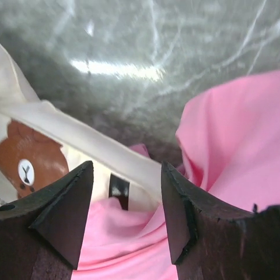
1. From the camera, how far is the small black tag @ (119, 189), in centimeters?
approximately 20.5cm
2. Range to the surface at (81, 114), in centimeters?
approximately 33.8cm
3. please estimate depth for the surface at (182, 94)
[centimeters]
approximately 29.8cm
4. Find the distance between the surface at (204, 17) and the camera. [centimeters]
approximately 27.5cm
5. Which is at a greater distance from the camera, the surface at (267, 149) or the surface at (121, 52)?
the surface at (121, 52)
